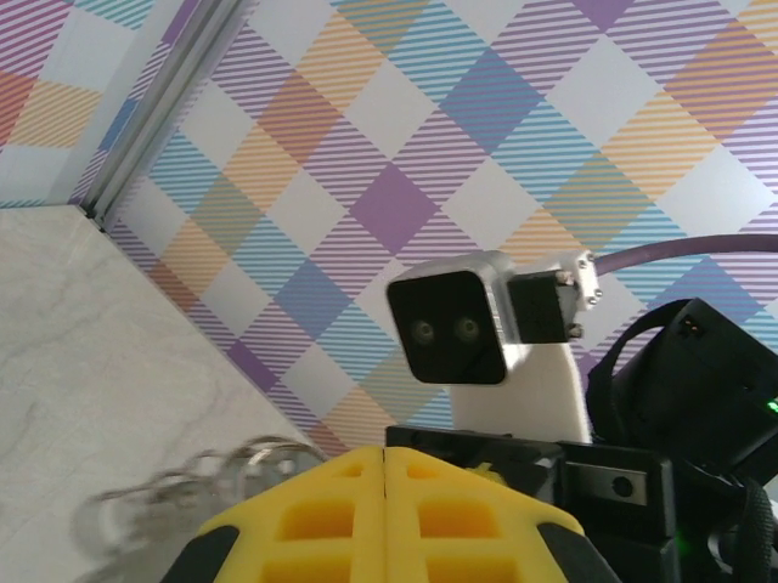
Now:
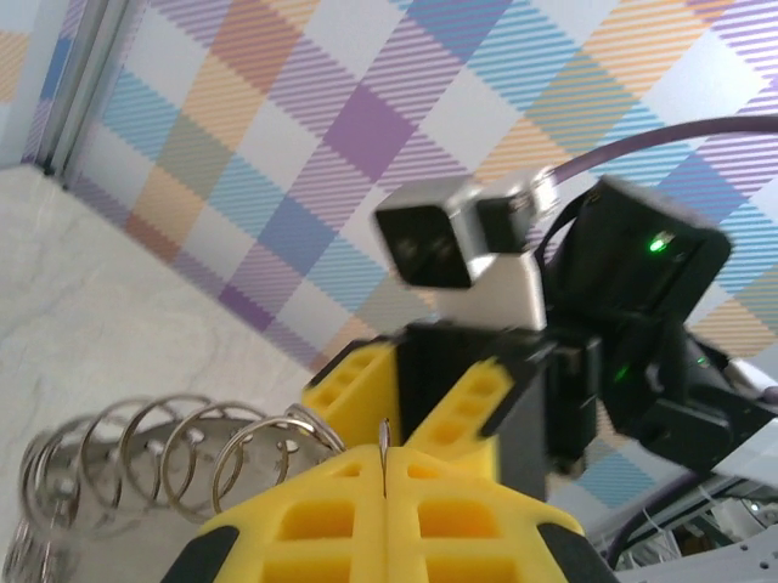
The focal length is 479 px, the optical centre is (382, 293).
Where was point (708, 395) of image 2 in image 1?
moved
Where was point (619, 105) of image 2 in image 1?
[634, 205]
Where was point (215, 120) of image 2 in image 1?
[252, 183]
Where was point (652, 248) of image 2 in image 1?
moved
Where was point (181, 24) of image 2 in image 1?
[235, 98]
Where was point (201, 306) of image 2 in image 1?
[208, 356]
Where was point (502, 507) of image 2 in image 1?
on the gripper
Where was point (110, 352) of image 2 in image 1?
[110, 387]
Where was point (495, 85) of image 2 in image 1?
[516, 176]
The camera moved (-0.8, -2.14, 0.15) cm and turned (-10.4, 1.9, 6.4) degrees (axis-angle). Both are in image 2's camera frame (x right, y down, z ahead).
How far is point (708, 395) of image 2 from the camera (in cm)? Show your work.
Same point in image 1: it moved, so can't triangulate
Estimated depth ≈ 25.1 cm
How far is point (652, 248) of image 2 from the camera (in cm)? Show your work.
Same point in image 1: it moved, so can't triangulate
Estimated depth ≈ 22.7 cm
